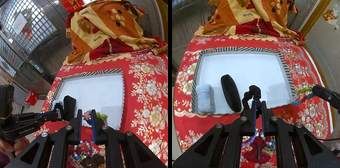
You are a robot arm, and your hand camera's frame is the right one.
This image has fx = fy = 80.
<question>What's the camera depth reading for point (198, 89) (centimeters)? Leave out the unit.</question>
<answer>18.1</answer>
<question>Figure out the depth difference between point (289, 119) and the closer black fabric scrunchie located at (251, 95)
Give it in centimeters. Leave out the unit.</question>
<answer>10.9</answer>
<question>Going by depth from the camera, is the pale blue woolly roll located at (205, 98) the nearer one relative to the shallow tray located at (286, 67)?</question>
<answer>yes</answer>
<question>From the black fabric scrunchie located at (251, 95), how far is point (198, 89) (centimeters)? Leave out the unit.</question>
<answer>15.9</answer>
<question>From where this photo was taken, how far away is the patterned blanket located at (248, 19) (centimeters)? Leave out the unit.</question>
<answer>36.2</answer>
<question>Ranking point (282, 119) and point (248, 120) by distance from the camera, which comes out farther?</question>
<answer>point (282, 119)</answer>
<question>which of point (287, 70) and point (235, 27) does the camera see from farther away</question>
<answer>point (235, 27)</answer>
